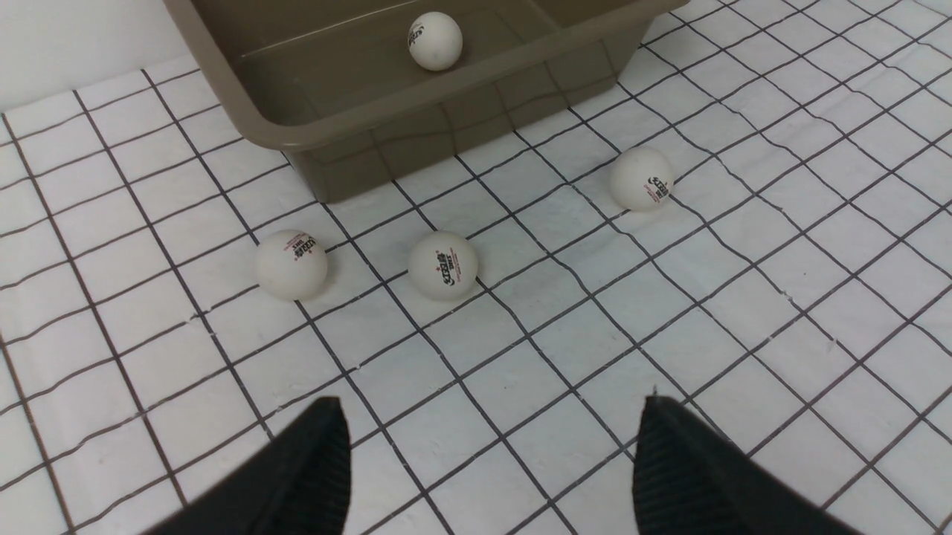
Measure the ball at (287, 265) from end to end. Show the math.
Actual span ≈ 3.9 cm
Edge pixels: (255, 265), (327, 265)
Span in pixels = 327 - 255 = 72 px
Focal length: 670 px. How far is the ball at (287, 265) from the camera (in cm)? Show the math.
Depth = focal length × actual span / span in pixels = 670 × 3.9 / 72 = 36.3 cm
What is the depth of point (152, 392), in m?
0.356
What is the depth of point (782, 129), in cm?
49.2
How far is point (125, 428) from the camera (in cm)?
34.4
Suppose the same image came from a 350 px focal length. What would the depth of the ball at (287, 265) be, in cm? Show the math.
Depth = focal length × actual span / span in pixels = 350 × 3.9 / 72 = 19.0 cm
